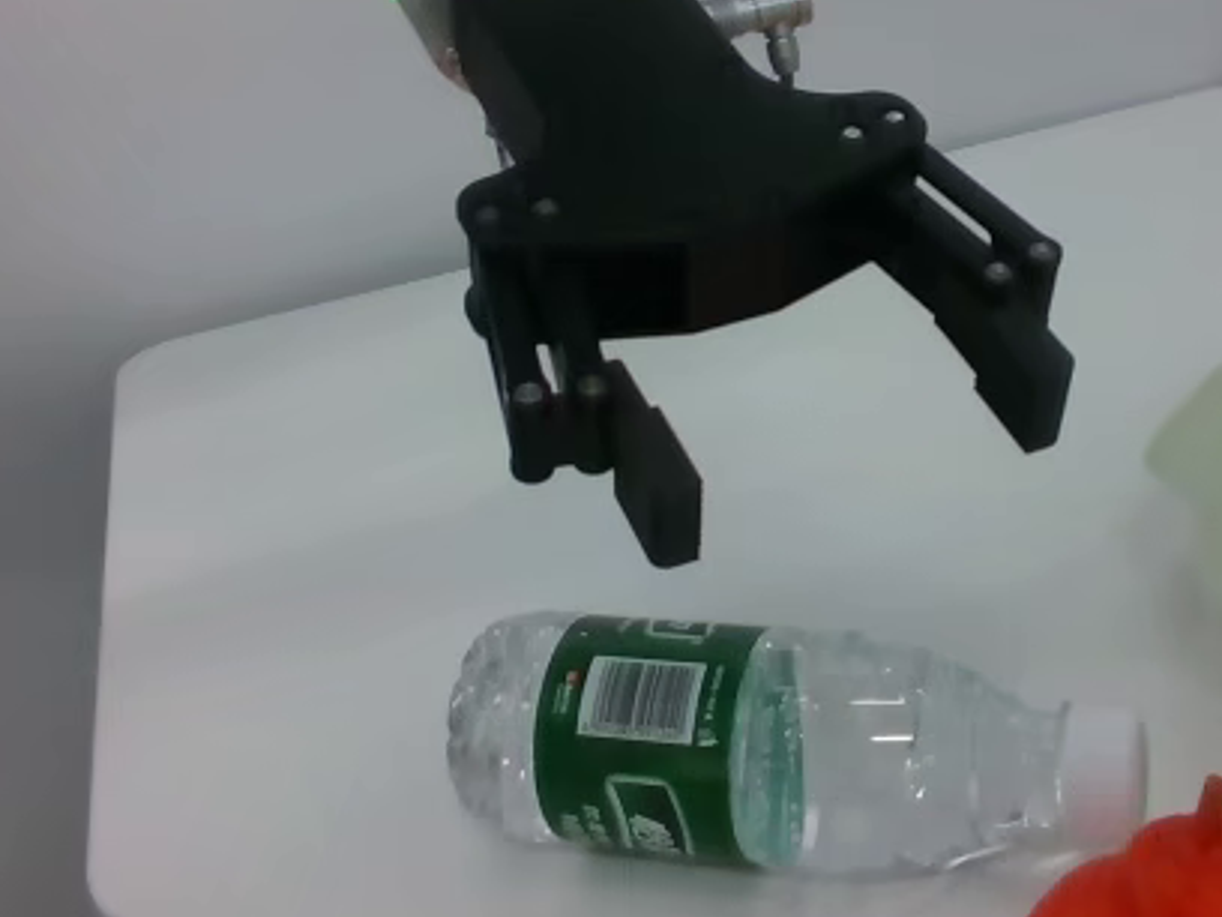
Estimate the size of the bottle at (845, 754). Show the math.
True size ≈ 17.9 cm
Endpoints: (452, 728), (1145, 774)
Apparent size = √((1145 − 452)² + (774 − 728)²) = 695 px
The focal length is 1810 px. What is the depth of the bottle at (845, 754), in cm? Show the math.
Depth = focal length × true size / apparent size = 1810 × 17.9 / 695 = 46.6 cm
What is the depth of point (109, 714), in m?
0.588
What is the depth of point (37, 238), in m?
0.841
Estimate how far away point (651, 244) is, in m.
0.329
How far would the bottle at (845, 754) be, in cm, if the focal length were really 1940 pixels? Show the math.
Depth = focal length × true size / apparent size = 1940 × 17.9 / 695 = 50.0 cm
